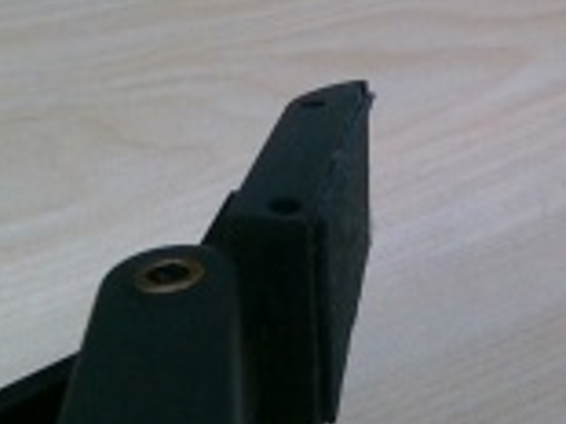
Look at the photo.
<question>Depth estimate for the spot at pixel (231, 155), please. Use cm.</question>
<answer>20.9cm.</answer>
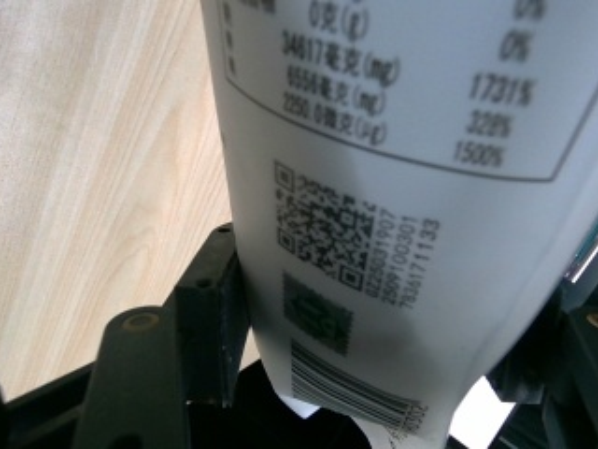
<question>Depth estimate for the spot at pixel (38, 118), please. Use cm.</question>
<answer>16.2cm.</answer>
